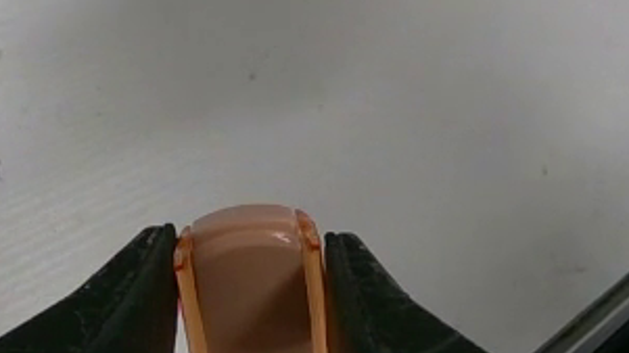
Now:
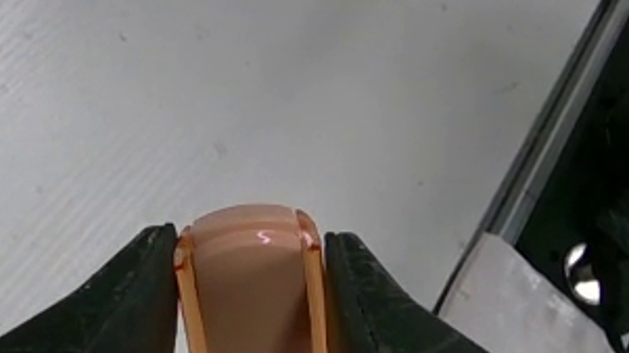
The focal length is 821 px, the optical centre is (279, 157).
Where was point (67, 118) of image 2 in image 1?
[172, 129]
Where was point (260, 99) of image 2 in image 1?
[347, 185]
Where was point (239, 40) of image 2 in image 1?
[352, 123]
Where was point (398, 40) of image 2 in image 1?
[491, 184]
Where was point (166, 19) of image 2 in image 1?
[296, 76]
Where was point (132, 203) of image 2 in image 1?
hidden
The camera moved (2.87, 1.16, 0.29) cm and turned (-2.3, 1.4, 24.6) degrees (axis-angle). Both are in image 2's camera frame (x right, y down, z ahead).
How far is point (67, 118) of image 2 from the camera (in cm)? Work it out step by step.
In image 1: (172, 129)
Lens distortion: small
With the camera's turn undone = (172, 129) rotated by (2.3, -1.4, -24.6) degrees = (143, 148)
Parallax in x = 143 − 67 = 76 px
Pixels from centre = 143 − 279 = -136 px
Depth = (focal length × move right − pixels from centre × move ahead) ÷ parallax = (821 × 2.87 − (-136) × 0.29) ÷ 76 = (2356.27 − (-39.44)) ÷ 76 = 2395.71 ÷ 76 = 31.5 cm
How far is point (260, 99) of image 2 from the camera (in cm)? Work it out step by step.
In image 1: (347, 185)
Lens distortion: small
With the camera's turn undone = (347, 185) rotated by (2.3, -1.4, -24.6) degrees = (326, 126)
Parallax in x = 326 − 260 = 66 px
Pixels from centre = 326 − 279 = 47 px
Depth = (focal length × move right − pixels from centre × move ahead) ÷ parallax = (821 × 2.87 − 47 × 0.29) ÷ 66 = (2356.27 − 13.63) ÷ 66 = 2342.64 ÷ 66 = 35.5 cm
